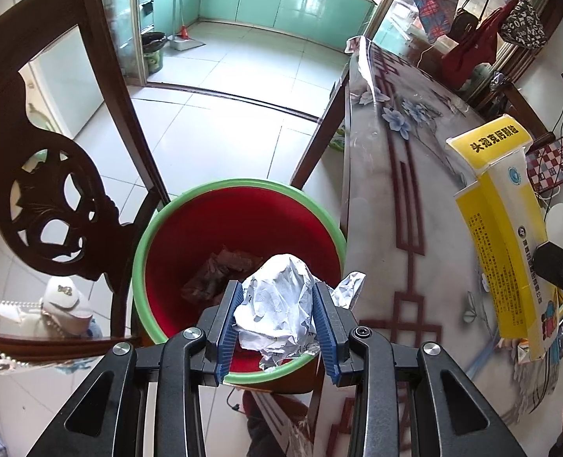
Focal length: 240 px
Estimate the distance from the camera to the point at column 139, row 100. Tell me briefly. 1.136m or so.
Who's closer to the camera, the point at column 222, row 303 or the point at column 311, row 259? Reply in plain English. The point at column 222, row 303, by the look of it.
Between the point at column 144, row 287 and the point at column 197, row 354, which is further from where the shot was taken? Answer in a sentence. The point at column 144, row 287 is further away.
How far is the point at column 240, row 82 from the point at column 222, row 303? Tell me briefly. About 1.640m.
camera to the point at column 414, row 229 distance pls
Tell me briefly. Depth: 0.234m.
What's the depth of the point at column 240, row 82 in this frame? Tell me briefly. About 1.371m from the camera.
